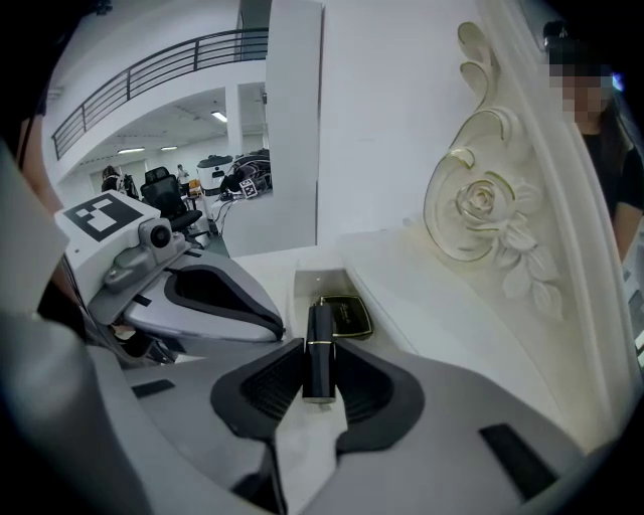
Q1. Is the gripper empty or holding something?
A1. It is holding something between its two pads.

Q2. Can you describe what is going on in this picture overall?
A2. A grey gripper with black ridged pads is holding a dark, tube-shaped item over a white piece of furniture with carved floral decoration. A mirror on the left reflects a room with a railing, an office chair and various equipment. A person in dark clothing stands at the right edge.

Q3. Tell me the distance between the black lipstick at <320, 346> and the small drawer at <316, 280>. Measure in metres.
A3. 0.116

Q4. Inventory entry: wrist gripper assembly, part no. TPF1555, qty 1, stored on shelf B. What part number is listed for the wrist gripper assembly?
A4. TPF1555

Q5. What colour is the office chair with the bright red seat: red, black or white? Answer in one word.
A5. Black

